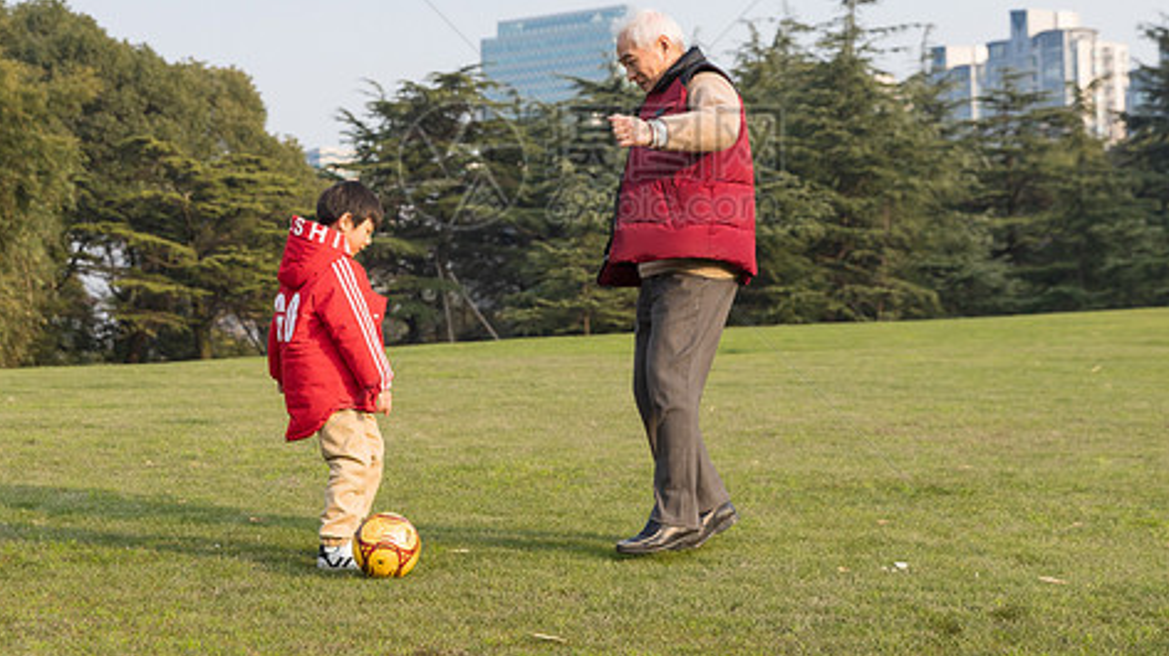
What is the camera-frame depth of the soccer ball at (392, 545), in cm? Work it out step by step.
Edge pixels: (355, 546), (422, 546)
True size parallel to the image plane ~ 24.0 cm
Size in pixels = 422 - 355 = 67 px
Focal length ~ 1630 px
Depth = focal length * true size / size in pixels = 1630 * 24.0 / 67 = 583.9 cm
